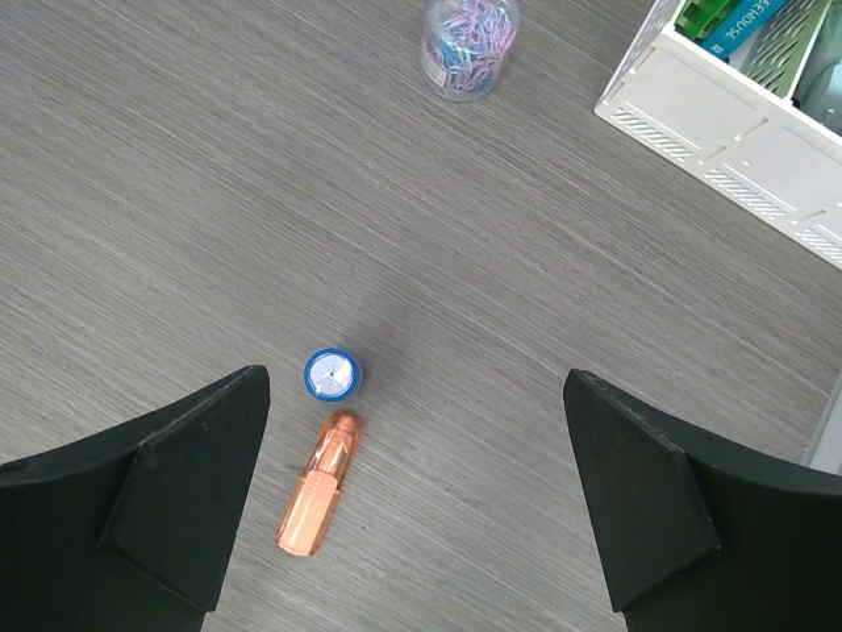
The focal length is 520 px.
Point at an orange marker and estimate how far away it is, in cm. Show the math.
Pixel: (303, 529)
Edge pixels: (291, 553), (353, 415)
Span in pixels = √((353 - 291)² + (553 - 415)²) = 151 px
True span ≈ 8.6 cm
Depth = focal length · true span / span in pixels = 520 · 8.6 / 151 = 29.6 cm
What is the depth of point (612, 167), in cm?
37.0
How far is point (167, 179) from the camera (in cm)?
33.0
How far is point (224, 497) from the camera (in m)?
0.116
